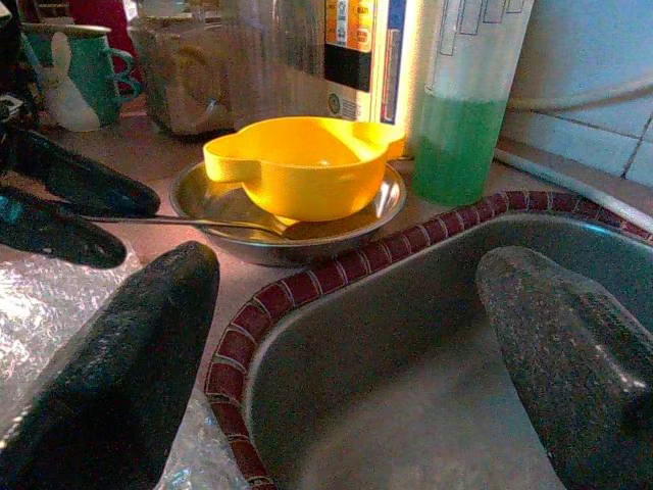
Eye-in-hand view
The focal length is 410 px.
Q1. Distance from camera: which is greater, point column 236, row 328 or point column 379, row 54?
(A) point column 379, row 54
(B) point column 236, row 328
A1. (A)

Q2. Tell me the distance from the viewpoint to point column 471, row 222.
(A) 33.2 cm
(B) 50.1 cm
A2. (A)

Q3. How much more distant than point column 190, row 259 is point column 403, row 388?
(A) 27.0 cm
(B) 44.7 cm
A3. (A)

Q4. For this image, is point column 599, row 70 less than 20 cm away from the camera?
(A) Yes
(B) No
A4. (B)

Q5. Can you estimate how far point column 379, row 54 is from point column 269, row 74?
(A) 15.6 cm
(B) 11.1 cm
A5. (B)

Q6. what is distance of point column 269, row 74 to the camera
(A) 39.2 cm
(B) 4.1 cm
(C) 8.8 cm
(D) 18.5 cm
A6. (A)

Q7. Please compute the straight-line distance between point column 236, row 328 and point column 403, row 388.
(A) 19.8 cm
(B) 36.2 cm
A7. (A)

